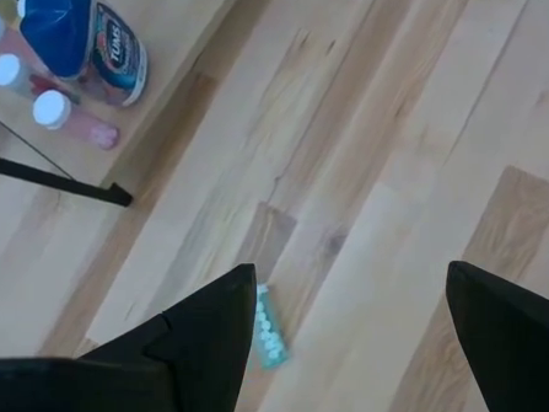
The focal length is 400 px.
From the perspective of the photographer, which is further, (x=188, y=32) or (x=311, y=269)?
(x=188, y=32)

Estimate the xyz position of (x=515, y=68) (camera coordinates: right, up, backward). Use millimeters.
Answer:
(200, 114, -311)

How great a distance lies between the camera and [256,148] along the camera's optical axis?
0.369 meters

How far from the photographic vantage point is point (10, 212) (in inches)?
17.34

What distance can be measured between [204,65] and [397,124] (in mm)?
200

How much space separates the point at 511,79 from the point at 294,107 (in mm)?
186

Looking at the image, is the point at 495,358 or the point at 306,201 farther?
the point at 306,201

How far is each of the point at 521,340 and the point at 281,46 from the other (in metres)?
0.362

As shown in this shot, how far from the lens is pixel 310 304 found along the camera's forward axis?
1.071 ft

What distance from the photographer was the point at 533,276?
27.8 centimetres

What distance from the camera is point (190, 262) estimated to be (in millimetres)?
366

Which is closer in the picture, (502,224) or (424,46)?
(502,224)

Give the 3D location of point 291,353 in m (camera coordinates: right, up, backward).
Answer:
(0.014, -0.120, -0.323)

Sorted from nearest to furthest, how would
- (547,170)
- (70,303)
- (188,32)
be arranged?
(547,170), (188,32), (70,303)

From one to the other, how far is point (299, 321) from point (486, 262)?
0.156 meters

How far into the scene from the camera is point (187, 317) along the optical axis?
7.4 cm

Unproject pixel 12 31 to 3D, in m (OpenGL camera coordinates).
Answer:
(-0.217, 0.146, -0.355)

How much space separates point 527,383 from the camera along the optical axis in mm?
67

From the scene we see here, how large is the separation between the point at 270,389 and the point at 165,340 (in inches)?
11.27

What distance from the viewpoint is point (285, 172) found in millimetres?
356

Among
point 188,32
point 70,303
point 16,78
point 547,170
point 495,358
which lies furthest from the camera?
point 70,303

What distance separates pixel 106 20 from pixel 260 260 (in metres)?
0.220

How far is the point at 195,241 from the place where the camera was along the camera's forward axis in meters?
0.369
